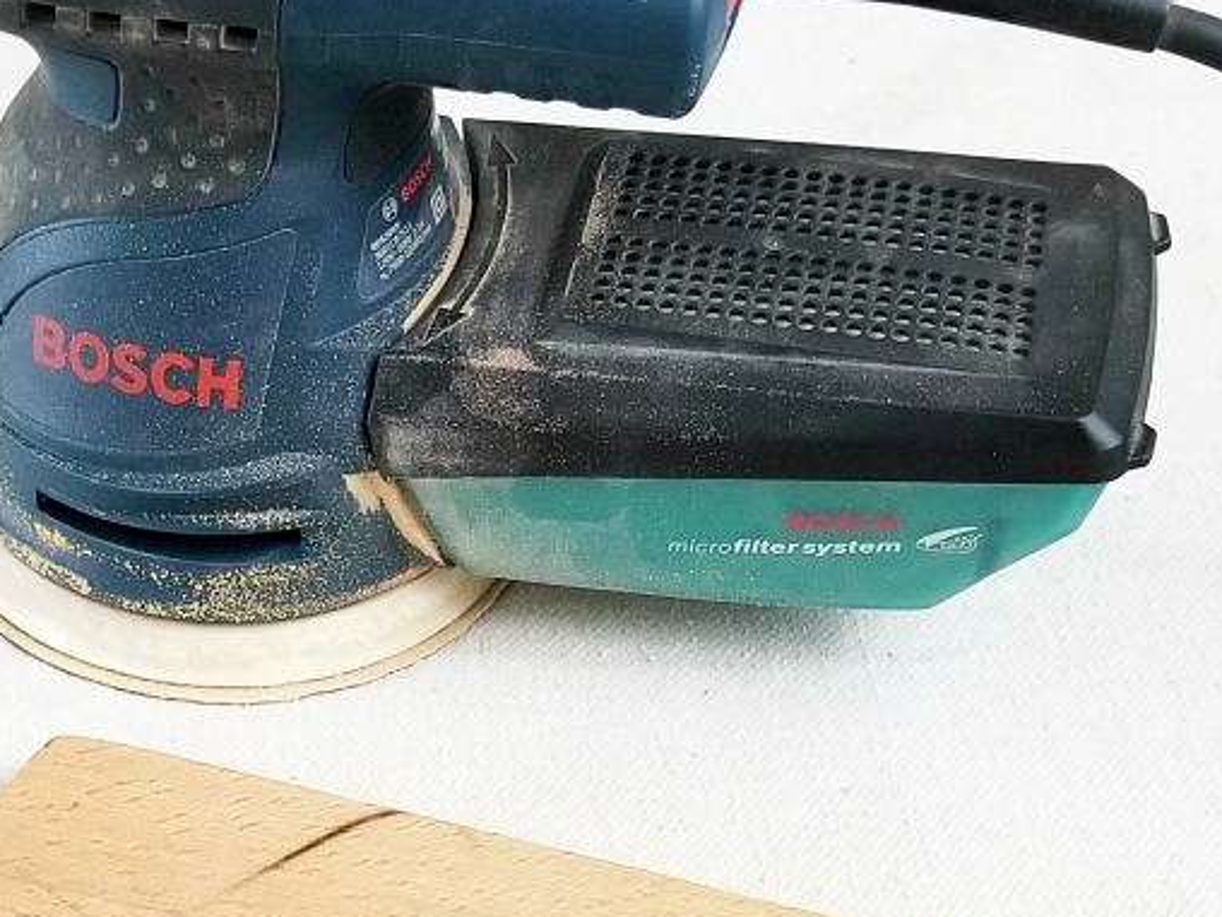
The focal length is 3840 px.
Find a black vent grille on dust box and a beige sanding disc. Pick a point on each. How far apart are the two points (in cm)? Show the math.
Black vent grille on dust box: pixel (780, 314), depth ≈ 76.0 cm
Beige sanding disc: pixel (184, 641), depth ≈ 80.8 cm
Gap in the image plane ≈ 13.4 cm
Depth gap = 80.8 − 76.0 = 4.8 cm
Distance = √(gap in the image plane² + depth gap²) = √(13.4² + 4.8²) = 14.2 cm
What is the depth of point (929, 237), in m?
0.774
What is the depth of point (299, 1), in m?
0.700
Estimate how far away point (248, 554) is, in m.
0.791
